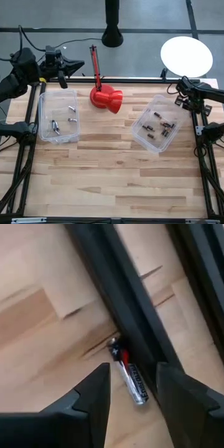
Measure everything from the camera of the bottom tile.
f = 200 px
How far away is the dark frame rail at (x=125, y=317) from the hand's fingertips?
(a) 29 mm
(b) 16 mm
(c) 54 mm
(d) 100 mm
a
